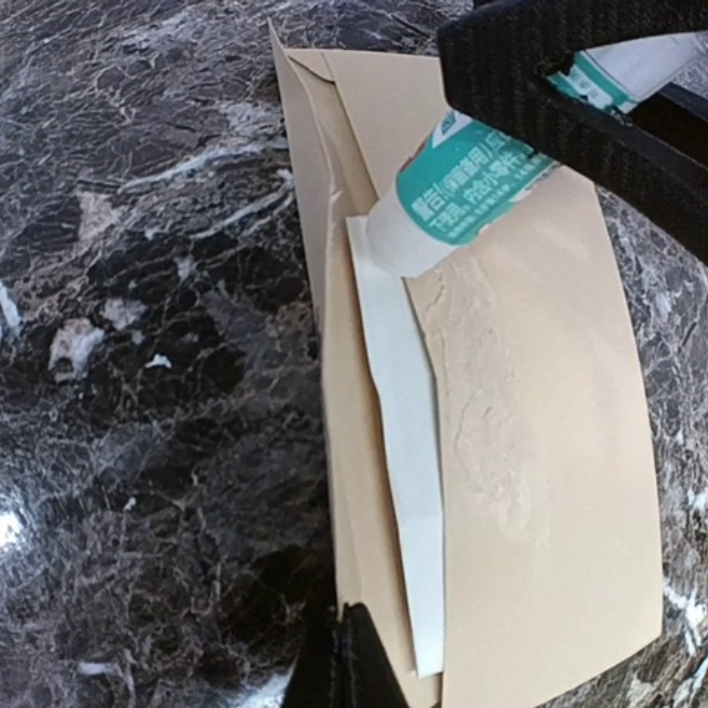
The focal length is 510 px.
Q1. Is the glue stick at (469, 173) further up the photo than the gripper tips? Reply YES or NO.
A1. YES

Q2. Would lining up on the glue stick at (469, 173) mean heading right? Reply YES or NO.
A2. YES

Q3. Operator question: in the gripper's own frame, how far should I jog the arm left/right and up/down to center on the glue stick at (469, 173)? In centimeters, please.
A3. right: 2.3, up: 8.2

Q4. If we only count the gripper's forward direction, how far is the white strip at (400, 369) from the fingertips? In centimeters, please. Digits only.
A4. 5.5

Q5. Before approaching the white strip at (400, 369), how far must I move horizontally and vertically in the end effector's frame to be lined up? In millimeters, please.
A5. right: 15, up: 31

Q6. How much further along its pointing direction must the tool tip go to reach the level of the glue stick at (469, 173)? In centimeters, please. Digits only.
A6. 3.2

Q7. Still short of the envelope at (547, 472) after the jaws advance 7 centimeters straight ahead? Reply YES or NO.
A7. NO

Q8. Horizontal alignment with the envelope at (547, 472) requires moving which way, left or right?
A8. right

